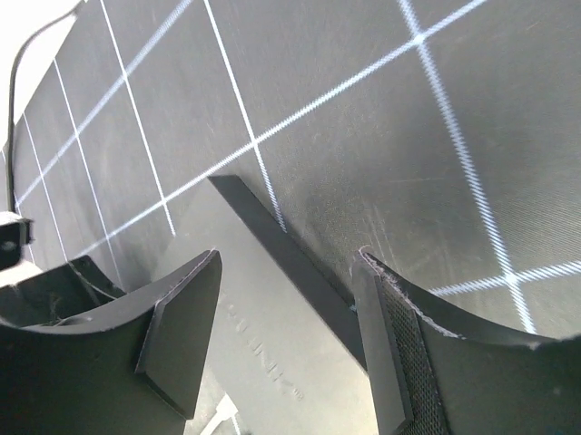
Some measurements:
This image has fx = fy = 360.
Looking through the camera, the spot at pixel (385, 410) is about 10.2cm away.
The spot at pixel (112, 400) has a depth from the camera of 6.5cm.
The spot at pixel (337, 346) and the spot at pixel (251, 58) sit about 16.5cm from each other.
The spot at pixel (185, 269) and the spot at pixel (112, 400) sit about 5.3cm from each other.
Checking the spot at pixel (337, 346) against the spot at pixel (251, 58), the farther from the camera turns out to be the spot at pixel (251, 58).
